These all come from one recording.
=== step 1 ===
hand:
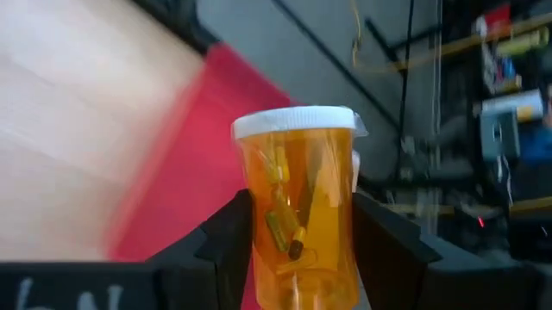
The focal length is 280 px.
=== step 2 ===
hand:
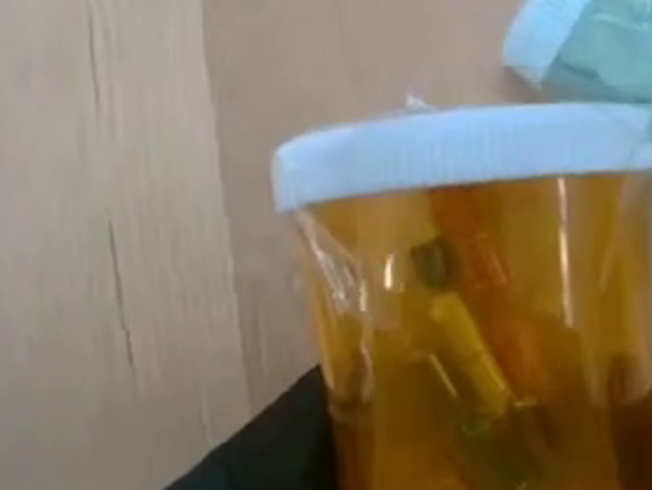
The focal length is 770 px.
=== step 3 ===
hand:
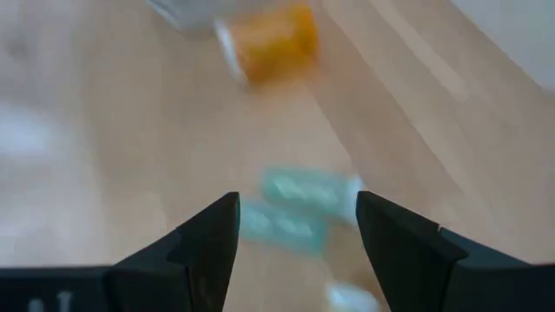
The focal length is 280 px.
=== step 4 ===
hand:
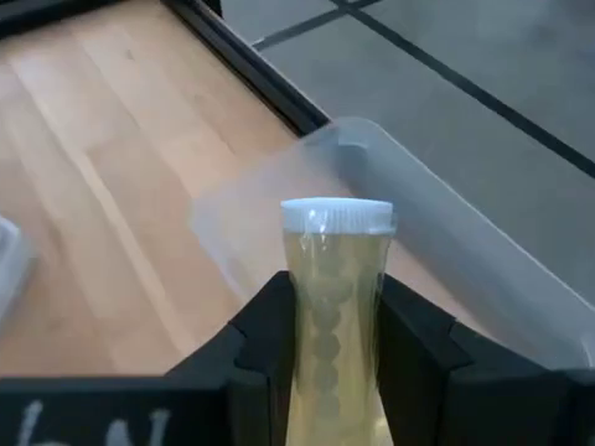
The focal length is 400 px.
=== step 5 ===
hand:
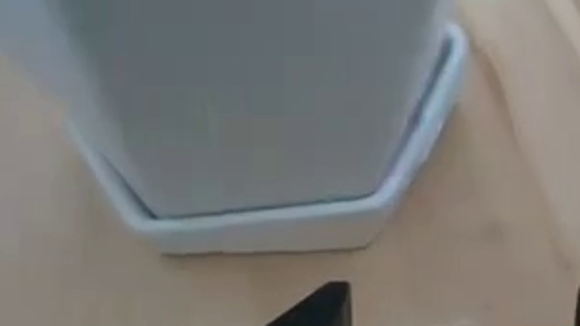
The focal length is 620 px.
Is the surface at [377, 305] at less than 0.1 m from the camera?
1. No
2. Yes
1
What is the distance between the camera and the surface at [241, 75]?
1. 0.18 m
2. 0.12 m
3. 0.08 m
2
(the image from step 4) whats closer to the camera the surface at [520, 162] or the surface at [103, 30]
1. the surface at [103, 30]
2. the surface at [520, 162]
1
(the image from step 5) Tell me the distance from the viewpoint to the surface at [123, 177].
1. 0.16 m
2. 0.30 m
1
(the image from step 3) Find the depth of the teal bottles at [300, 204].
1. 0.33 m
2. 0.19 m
2
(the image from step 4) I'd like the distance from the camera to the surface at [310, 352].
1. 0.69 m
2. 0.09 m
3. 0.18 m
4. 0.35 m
2
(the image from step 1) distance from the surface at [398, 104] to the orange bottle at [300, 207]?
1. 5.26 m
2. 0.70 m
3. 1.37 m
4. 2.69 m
4
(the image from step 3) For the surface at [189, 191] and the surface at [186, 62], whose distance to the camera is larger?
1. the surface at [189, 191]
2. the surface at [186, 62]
2
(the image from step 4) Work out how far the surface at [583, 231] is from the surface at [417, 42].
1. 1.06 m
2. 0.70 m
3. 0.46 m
1
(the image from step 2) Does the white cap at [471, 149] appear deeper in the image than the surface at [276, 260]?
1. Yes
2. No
2
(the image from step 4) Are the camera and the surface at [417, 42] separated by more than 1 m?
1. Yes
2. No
1
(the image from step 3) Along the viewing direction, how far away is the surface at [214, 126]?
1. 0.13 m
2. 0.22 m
2
